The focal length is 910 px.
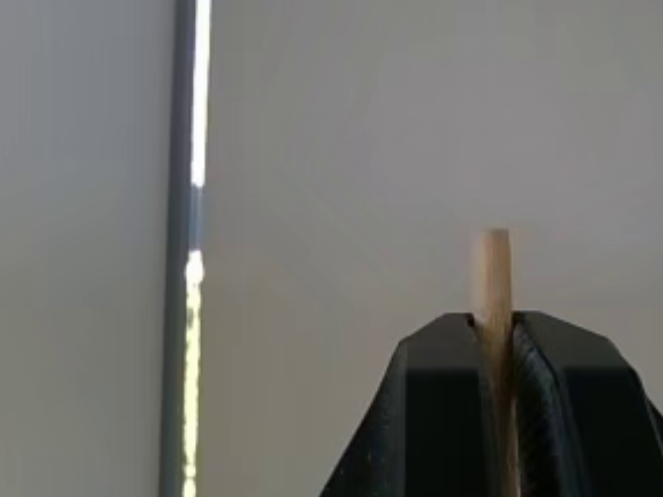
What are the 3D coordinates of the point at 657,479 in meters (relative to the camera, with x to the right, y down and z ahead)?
(0.024, 0.017, 0.066)

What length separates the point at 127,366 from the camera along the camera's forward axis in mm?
868

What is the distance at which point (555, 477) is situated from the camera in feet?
0.232

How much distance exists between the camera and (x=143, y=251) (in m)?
0.867

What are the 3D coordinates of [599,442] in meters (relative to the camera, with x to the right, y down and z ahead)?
(0.021, 0.015, 0.069)

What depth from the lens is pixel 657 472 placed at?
6.6 cm

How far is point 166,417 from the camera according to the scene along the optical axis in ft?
2.950

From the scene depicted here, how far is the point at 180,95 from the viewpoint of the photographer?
88.0 centimetres

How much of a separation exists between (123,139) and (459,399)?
0.804 meters

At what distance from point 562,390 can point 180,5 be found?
84.7cm

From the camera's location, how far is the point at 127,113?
847 millimetres

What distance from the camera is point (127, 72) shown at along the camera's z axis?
84.5 centimetres

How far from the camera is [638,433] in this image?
6.9 centimetres

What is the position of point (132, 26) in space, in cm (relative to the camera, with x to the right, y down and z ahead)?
(-17.8, -20.0, 84.4)
